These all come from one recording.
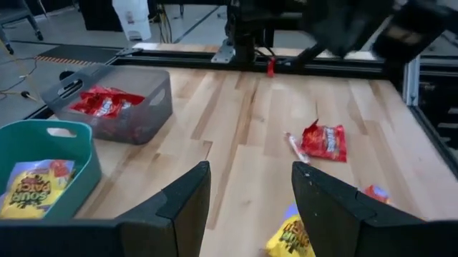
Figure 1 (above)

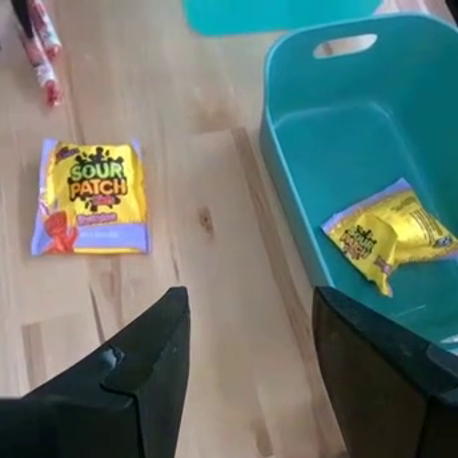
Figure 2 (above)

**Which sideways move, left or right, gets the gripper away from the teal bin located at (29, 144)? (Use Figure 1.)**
right

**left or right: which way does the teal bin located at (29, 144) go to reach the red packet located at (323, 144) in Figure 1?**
right

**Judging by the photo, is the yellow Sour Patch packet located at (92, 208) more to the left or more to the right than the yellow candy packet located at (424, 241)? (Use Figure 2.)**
left

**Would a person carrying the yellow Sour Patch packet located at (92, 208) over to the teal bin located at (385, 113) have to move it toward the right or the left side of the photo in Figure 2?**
right

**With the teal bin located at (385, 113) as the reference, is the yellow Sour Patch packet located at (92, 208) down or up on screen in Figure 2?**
down

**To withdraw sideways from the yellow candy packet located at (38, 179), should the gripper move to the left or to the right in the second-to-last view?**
right

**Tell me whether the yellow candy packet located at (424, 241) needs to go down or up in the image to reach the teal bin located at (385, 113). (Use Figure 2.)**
up

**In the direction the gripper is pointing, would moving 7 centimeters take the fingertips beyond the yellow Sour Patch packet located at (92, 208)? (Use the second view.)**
no

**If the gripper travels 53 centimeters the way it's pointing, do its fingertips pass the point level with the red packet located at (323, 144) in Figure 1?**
yes

